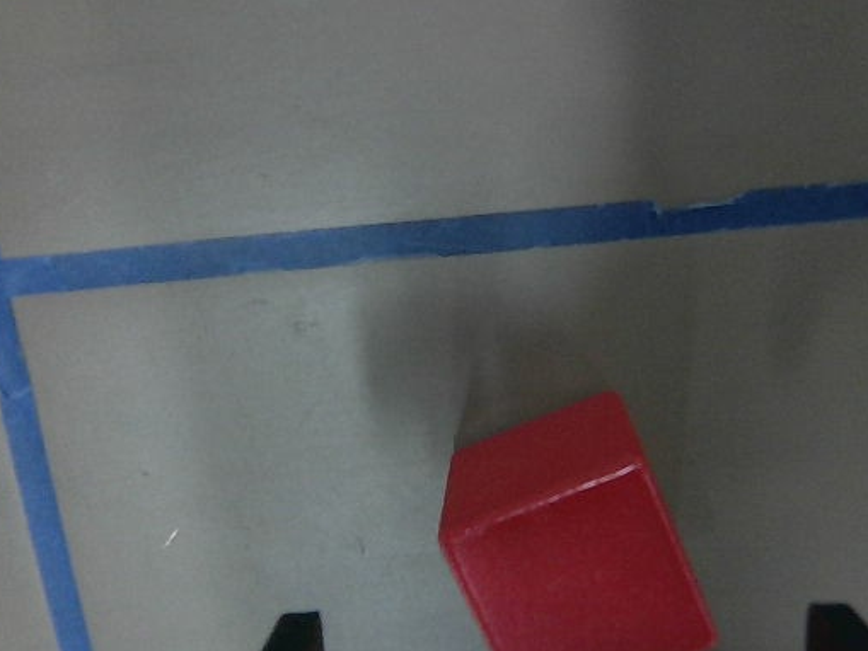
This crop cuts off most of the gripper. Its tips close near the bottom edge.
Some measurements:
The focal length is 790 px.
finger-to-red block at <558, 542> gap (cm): 1.6
